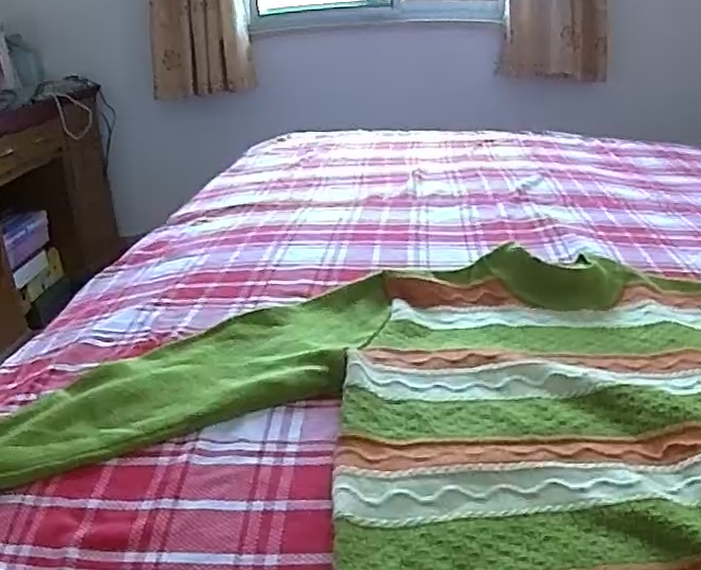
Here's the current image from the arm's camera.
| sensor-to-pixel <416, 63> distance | 2.3 m |
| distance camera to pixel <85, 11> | 2.3 m |
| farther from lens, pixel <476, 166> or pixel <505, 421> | pixel <476, 166> |
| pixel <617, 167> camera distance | 1.2 m |
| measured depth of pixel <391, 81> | 2.4 m |
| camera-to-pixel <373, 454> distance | 0.4 m |
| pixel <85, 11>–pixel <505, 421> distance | 2.6 m |
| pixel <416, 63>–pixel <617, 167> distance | 1.3 m |
